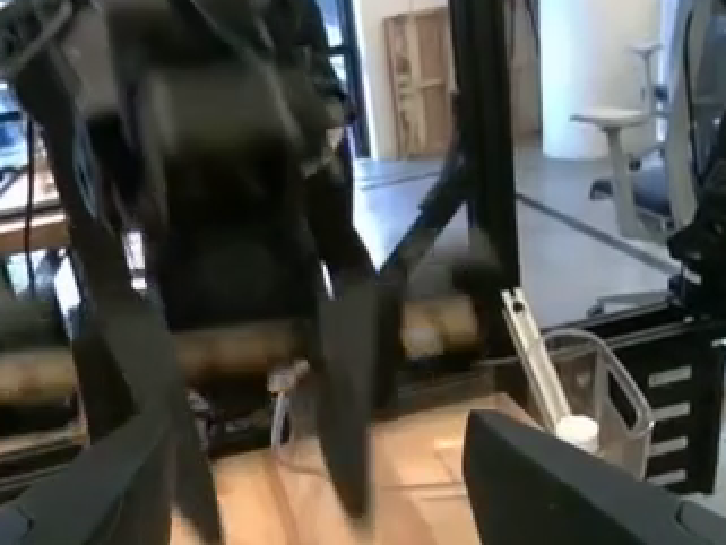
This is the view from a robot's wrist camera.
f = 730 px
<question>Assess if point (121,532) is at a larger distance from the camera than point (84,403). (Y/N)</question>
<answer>N.</answer>
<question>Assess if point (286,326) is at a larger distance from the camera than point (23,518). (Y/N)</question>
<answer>Y.</answer>
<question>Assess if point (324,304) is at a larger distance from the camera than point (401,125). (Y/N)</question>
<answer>N.</answer>
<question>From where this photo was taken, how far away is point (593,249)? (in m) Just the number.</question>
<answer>3.376</answer>
